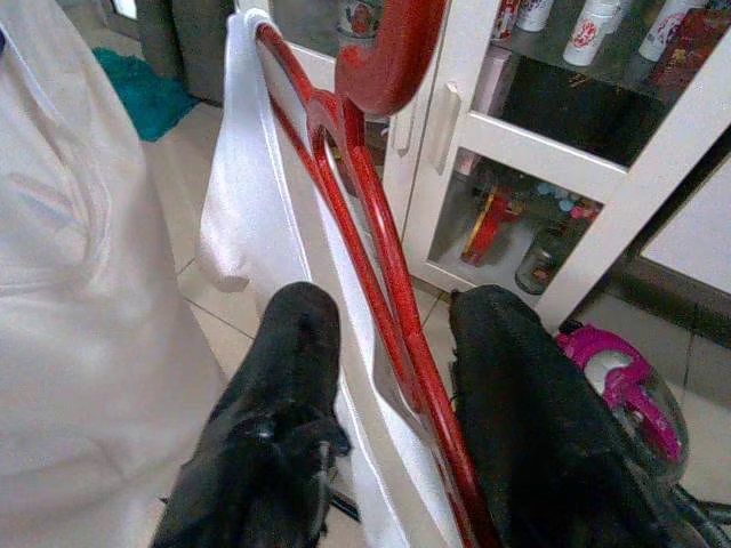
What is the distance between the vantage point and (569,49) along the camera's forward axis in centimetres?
57.6

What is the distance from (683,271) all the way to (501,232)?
398 mm

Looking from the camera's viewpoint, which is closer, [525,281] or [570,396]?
[570,396]

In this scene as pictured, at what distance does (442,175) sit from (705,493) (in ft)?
2.396

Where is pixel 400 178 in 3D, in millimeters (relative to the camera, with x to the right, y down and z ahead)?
(64, -170, 864)

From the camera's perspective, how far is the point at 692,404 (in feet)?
2.978

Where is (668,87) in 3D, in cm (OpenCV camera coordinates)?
(35.1, -21.2, 53.7)

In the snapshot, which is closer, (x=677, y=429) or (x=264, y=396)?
(x=264, y=396)

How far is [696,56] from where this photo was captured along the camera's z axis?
512 mm

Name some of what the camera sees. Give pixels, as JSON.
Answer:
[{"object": "red wires", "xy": [384, 332]}]

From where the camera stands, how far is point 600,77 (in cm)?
57.2

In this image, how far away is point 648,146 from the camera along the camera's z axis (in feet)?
1.849

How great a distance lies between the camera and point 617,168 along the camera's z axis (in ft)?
1.996

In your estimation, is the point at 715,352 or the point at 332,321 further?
the point at 715,352

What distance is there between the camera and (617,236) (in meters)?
0.674

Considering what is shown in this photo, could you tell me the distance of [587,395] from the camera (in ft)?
0.218

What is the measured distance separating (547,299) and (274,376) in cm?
86.3

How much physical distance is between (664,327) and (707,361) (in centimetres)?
9.9
